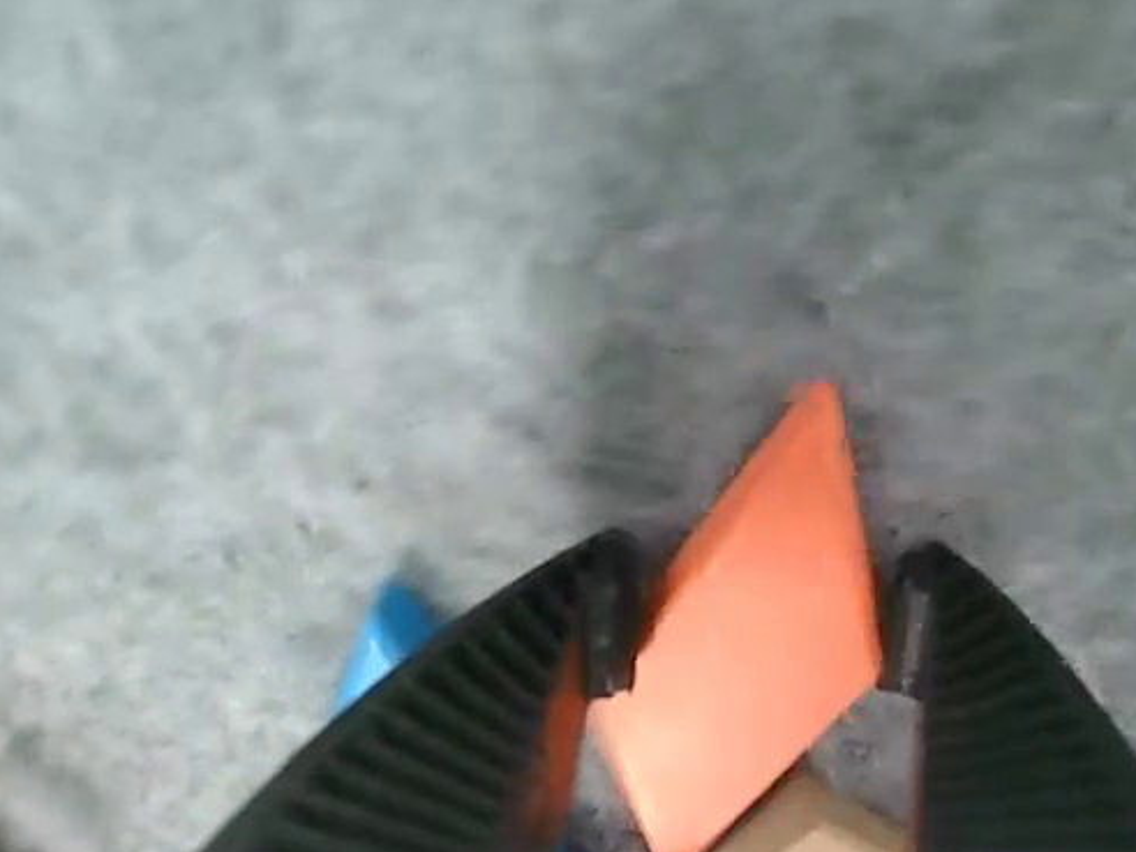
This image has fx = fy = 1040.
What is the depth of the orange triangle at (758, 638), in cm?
11.5
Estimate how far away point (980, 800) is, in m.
0.086
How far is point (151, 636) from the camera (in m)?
0.125
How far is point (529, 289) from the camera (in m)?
0.100
